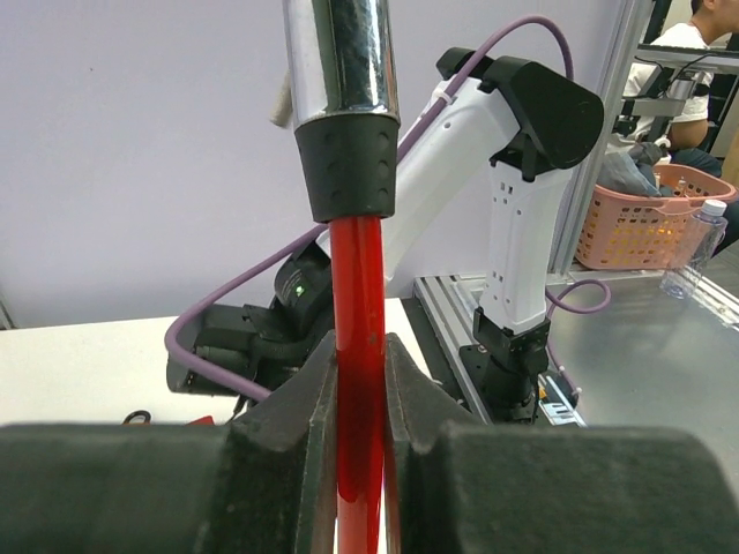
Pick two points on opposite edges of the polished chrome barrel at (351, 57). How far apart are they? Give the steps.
True span: about 2.3 cm
Edges: (290, 64), (392, 54)
Apparent span = sqrt((392 - 290)^2 + (64 - 54)^2) = 102 px
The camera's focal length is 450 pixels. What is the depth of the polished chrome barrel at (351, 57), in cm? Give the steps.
Depth = focal length * true span / apparent span = 450 * 2.3 / 102 = 10.1 cm
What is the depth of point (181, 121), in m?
0.650
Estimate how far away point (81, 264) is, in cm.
73.6
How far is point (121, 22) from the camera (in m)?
0.572
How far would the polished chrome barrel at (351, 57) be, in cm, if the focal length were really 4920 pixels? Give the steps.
Depth = focal length * true span / apparent span = 4920 * 2.3 / 102 = 110.9 cm
